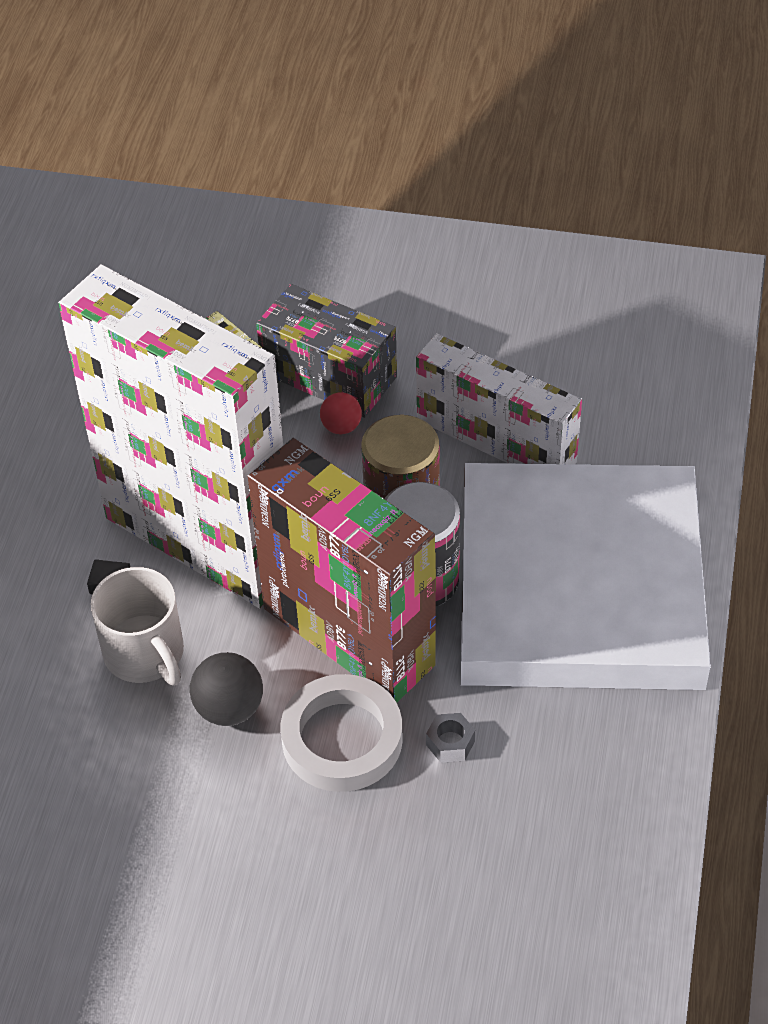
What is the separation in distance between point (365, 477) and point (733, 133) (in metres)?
1.840

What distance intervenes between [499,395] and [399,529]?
285 mm

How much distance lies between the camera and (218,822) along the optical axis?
1.711 meters

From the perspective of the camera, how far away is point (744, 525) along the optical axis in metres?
2.908

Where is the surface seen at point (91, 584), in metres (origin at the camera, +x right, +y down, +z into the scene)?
(-0.280, 0.069, 1.854)

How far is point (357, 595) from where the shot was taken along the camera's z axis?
1.691m

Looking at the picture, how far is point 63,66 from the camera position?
3.616 metres

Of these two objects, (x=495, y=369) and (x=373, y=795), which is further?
(x=495, y=369)

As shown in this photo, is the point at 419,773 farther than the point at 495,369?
No

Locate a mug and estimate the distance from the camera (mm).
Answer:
[138, 612], 1842 mm

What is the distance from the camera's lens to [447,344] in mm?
1929

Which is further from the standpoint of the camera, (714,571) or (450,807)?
(714,571)

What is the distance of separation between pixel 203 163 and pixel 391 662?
189.8cm

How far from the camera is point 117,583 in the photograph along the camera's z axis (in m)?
1.797

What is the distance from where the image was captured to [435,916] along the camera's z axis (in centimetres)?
165.0

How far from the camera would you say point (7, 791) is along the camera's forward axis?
1735mm

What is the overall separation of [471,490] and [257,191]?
1.628m

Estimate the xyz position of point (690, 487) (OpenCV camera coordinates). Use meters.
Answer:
(0.298, -0.024, 1.882)
